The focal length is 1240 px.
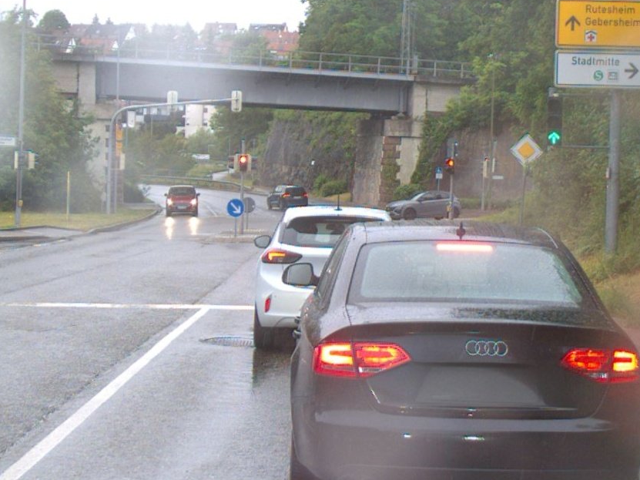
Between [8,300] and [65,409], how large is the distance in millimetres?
9728

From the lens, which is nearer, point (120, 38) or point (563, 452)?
point (563, 452)

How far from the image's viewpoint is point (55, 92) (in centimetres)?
6867

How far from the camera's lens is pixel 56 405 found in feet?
30.1

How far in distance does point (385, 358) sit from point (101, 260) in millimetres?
25425

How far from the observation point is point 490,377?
18.3 feet

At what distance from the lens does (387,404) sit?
558 cm

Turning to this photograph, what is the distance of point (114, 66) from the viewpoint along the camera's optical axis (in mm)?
77385

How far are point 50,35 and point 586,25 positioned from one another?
193 ft

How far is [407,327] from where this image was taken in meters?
5.58

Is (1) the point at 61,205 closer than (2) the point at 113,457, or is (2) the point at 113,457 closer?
(2) the point at 113,457

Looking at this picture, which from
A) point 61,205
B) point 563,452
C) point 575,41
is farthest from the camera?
point 61,205

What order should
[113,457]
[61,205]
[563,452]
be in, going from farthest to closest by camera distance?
[61,205], [113,457], [563,452]

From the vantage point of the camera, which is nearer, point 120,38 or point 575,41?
point 575,41

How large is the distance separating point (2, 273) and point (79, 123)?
172ft

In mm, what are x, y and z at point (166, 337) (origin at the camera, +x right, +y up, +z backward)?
(-1661, -1003, -13595)

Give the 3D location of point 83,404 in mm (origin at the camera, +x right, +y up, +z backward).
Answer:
(-1733, -1150, -9251)

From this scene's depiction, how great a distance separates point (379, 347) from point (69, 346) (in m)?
7.89

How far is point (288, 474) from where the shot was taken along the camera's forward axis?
18.3 ft

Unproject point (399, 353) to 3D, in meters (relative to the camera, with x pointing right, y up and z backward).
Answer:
(0.38, -0.52, -5.97)

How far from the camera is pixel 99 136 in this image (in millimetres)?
76827

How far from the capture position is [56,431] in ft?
27.2

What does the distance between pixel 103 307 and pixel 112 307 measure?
0.41 ft
